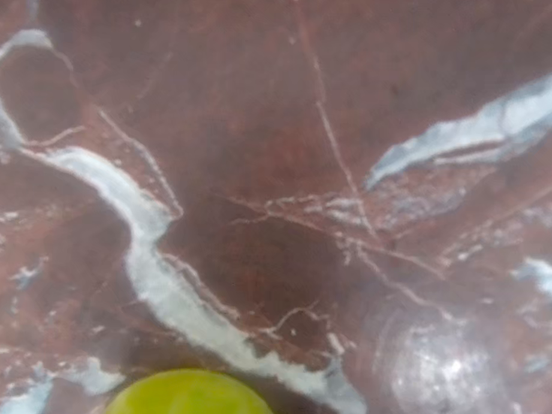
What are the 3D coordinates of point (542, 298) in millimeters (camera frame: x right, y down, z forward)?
(59, 19, 92)

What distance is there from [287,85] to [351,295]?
4.5 cm

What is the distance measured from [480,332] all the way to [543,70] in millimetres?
53

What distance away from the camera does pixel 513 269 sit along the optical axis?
0.298ft

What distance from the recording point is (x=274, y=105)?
0.287ft

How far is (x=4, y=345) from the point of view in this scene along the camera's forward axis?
0.095m

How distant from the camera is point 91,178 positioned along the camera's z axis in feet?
0.294

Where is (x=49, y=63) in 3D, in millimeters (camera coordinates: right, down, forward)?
(-49, -29, 87)

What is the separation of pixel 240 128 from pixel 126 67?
2.7 cm

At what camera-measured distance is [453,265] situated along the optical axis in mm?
91

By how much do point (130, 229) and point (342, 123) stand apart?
0.052 metres

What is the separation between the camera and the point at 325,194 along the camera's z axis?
8.9cm

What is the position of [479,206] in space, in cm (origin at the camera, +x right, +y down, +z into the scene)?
(4.3, 0.0, 8.9)

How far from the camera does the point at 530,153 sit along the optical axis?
8.8 centimetres

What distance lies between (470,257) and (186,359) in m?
0.069

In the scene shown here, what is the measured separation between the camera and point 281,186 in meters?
0.089

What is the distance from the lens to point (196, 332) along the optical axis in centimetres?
9.4
